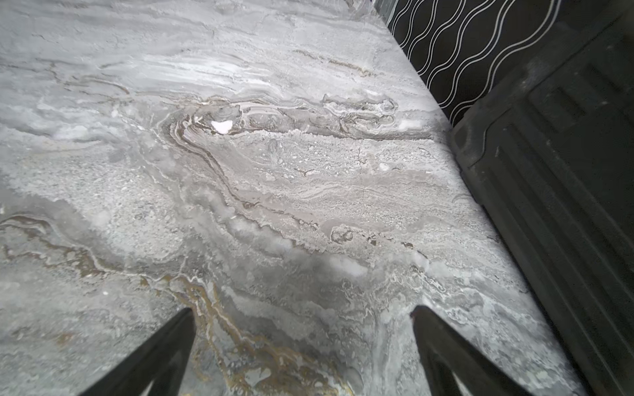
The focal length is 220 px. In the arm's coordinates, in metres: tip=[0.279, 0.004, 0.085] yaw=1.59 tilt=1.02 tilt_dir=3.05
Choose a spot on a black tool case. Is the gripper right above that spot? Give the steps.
Black tool case: pixel (565, 172)
Going straight down, the gripper lands at: (289, 327)
Offset right in the picture ≈ 0.187 m
Offset up in the picture ≈ 0.091 m
Picture right, in the arm's axes = (cos(yaw), sin(yaw)) = (cos(1.59), sin(1.59)) = (-0.019, 1.000)
Picture up, in the arm's axes = (-sin(yaw), cos(yaw)) = (-1.000, -0.019)
Move = offset right × picture right + offset up × picture up = 0.187 × (-0.019, 1.000) + 0.091 × (-1.000, -0.019) = (-0.095, 0.185) m
Goal = tip + move = (0.279, 0.004) + (-0.095, 0.185) = (0.184, 0.189) m
Length of the move = √((-0.095)² + 0.185²) = 0.208 m
Lined up (within 0.02 m)? 0.208 ≥ 0.02, so no
